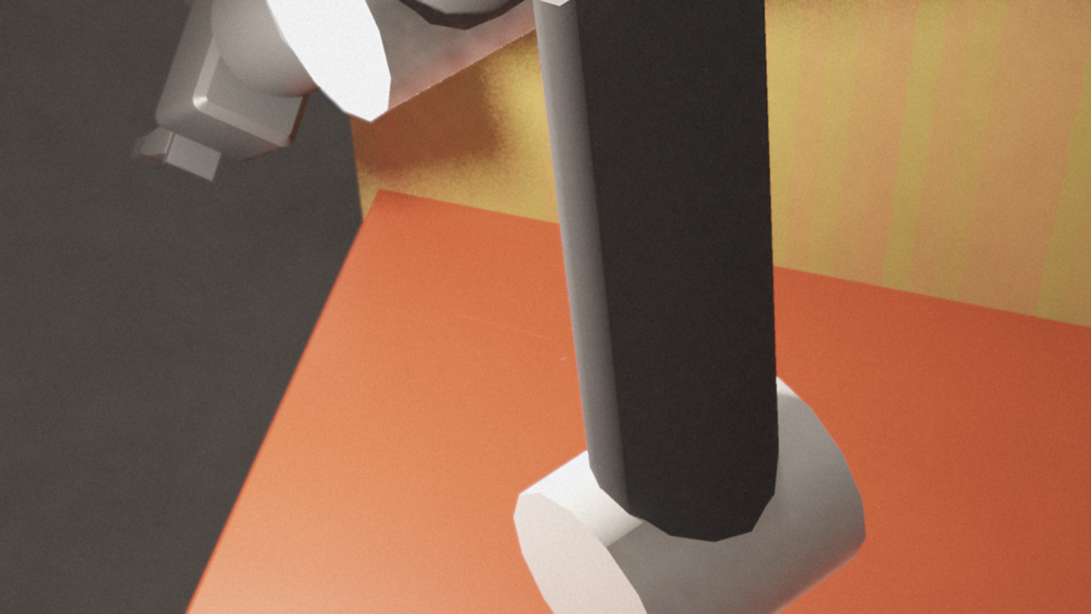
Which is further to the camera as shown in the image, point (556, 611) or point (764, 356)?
point (556, 611)

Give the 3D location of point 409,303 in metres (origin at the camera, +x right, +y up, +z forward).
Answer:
(-0.067, 0.002, 1.135)

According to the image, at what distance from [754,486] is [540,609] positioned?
261 millimetres

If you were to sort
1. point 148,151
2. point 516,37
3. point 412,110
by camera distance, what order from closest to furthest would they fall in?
1. point 516,37
2. point 148,151
3. point 412,110

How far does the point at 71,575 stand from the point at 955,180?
1.014m

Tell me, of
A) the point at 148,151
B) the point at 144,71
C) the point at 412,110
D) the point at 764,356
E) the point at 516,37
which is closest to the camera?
the point at 764,356

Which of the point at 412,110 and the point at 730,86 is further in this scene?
the point at 412,110

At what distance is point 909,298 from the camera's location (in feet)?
3.701

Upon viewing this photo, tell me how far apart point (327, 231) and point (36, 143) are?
12.04 inches

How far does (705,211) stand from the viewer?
67.9 centimetres

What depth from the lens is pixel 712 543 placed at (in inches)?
30.90

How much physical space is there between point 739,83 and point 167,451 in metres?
1.344

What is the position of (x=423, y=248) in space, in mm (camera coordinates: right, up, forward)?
(-61, 29, 1158)

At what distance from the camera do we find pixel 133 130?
217.7 cm

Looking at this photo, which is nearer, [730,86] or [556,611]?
[730,86]

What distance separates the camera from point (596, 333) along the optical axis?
2.389ft

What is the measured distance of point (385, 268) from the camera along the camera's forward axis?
45.27 inches

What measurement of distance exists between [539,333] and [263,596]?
0.193m

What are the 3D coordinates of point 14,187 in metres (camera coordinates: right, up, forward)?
(-0.491, 0.111, 2.135)

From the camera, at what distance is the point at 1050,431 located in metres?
1.074

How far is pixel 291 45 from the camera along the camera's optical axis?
847 millimetres

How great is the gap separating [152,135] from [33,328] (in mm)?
1050

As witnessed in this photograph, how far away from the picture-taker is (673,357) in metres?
0.720
